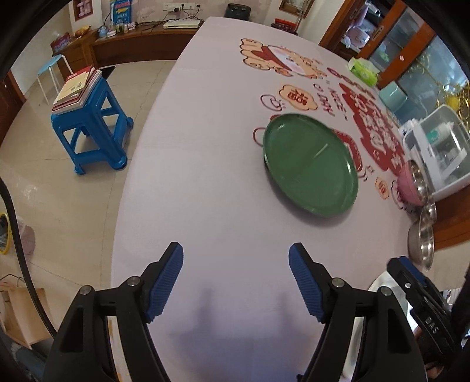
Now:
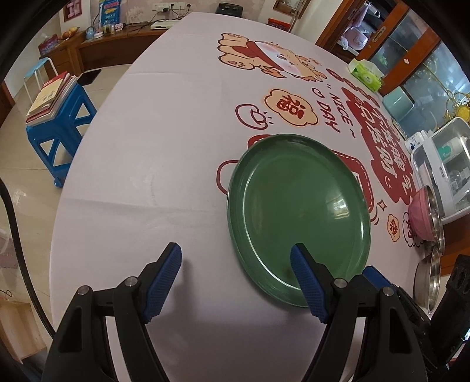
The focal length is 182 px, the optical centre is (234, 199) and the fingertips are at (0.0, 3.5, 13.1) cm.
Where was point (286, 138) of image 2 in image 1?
[295, 115]
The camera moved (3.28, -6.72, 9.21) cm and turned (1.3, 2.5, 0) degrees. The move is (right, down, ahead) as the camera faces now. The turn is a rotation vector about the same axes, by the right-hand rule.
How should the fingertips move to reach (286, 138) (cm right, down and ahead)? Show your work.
Same point in image 1: (295, 115)
Lens distortion: too large to triangulate
Depth by eye ≈ 17.9 cm
Right of the camera ≈ 5.6 cm
Down from the camera ≈ -6.5 cm
Offset = (right, down, depth) - fingertips = (5.6, -6.5, 17.9) - (0.0, 3.5, 13.1) = (5.6, -10.0, 4.8) cm
Between the fingers? no
